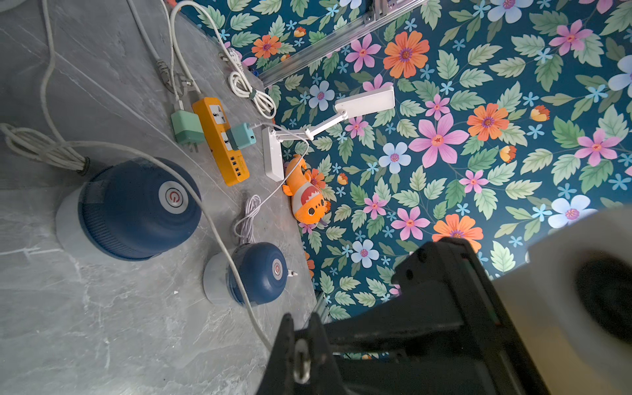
Looking at the image, how far left or right of the fingertips is the larger-looking navy grinder at [137, 209]? Roughly is fine. Spell it out.
Left thirteen centimetres
What's the depth to the larger-looking navy grinder at [137, 209]? Roughly is fine. Spell it out.
Seventeen centimetres
